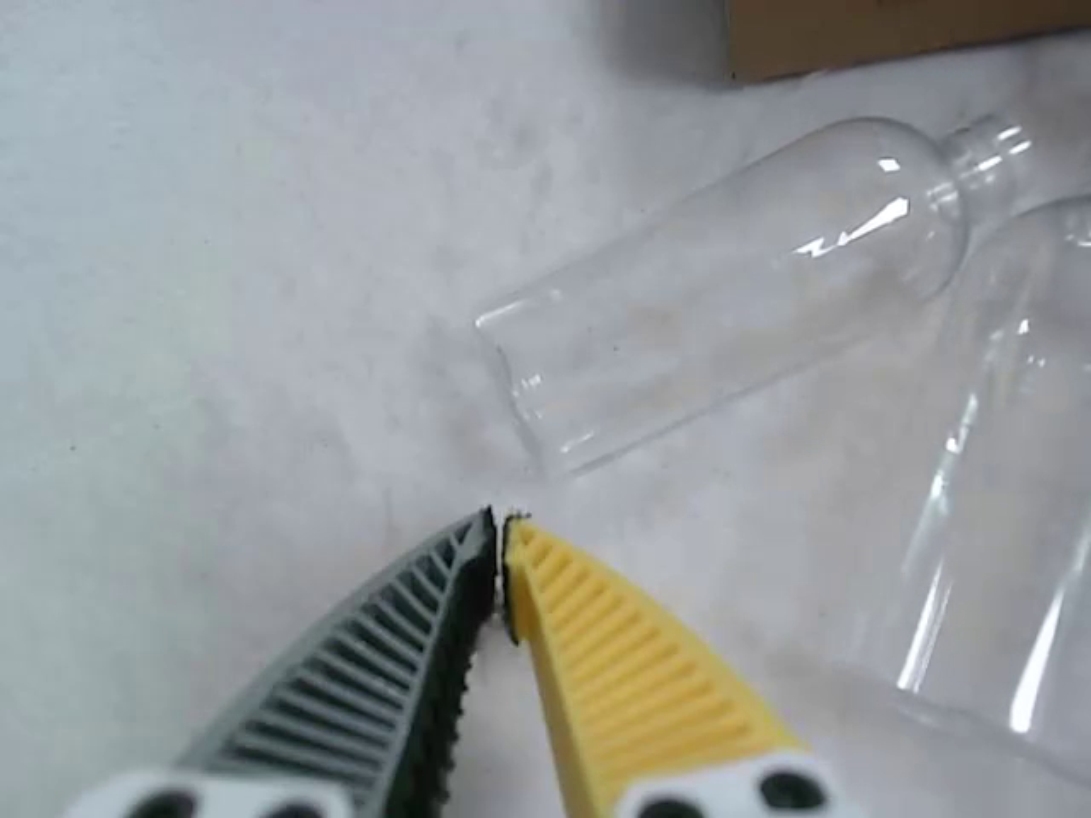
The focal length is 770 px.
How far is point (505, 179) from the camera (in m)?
0.20
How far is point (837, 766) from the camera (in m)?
0.14
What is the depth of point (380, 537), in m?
0.18
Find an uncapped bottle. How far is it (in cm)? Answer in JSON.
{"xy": [733, 299], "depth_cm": 17.4}
